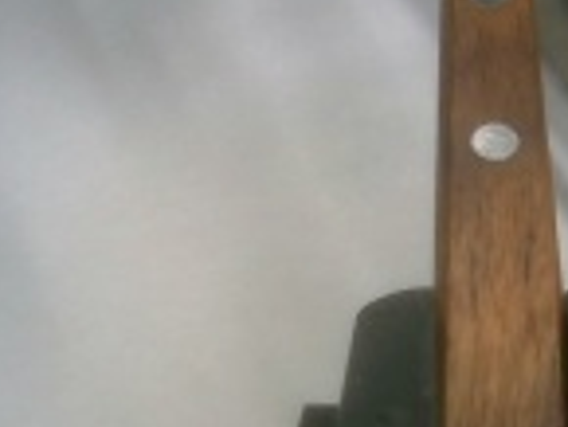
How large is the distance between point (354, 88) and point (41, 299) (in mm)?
111

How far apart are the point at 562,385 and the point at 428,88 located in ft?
0.647

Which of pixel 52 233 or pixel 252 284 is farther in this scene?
pixel 52 233

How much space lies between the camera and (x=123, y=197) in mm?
261

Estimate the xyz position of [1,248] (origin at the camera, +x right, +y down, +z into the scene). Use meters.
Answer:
(-0.078, 0.011, 0.258)

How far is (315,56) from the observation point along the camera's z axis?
0.281m

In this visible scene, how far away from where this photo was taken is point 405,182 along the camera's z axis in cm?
24.9

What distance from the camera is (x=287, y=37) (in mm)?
287

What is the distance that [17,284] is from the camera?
0.820 ft

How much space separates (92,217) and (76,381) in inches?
2.02

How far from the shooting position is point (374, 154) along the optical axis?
256 millimetres

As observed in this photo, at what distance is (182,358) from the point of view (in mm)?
229

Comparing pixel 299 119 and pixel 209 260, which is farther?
pixel 299 119

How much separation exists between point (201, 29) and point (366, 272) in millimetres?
109

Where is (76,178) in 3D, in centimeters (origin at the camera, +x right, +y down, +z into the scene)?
(-6.0, -1.0, 26.8)

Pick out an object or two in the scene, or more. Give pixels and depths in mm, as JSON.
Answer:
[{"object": "wooden handle", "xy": [495, 260], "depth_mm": 82}]

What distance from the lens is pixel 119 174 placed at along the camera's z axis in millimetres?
266
